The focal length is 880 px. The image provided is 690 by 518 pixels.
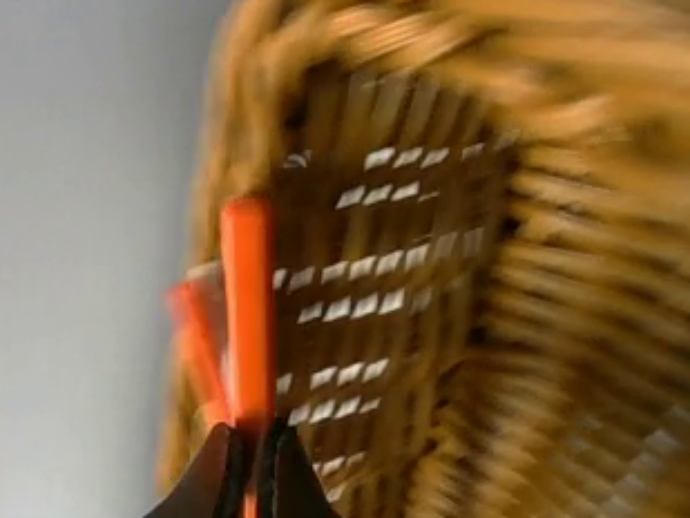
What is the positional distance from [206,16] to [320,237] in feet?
0.354

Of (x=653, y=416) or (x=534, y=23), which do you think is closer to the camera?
(x=534, y=23)

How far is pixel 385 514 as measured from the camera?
0.193m

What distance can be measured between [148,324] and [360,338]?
12.8 cm

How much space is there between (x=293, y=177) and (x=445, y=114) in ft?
0.086

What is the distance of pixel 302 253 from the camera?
143mm

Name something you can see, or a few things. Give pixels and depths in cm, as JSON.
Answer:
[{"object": "thin red chopstick", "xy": [246, 340], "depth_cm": 12.9}, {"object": "brown wicker tray", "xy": [588, 14], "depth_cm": 8.5}]

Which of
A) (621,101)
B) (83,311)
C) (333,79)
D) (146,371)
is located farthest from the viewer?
(146,371)

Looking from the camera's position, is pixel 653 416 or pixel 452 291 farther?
pixel 452 291

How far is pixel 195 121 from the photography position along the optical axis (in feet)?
0.801

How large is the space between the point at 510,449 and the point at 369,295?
4.3 cm

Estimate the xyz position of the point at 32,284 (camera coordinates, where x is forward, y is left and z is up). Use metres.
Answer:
(0.238, 0.086, -0.007)

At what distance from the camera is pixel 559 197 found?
0.489ft

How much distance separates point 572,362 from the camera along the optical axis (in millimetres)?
154

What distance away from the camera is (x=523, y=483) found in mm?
169

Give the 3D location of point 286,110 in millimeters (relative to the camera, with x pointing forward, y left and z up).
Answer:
(122, 8, 20)

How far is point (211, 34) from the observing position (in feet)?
0.763

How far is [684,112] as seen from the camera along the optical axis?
0.261 ft
